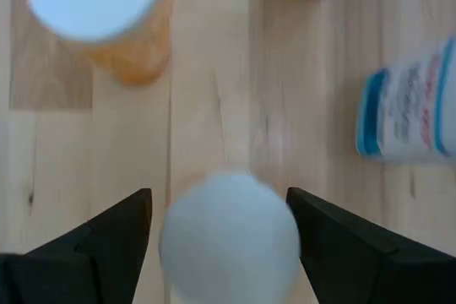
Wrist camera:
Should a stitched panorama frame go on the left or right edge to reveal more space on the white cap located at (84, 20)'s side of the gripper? left
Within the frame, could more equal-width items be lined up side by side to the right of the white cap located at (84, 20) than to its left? yes
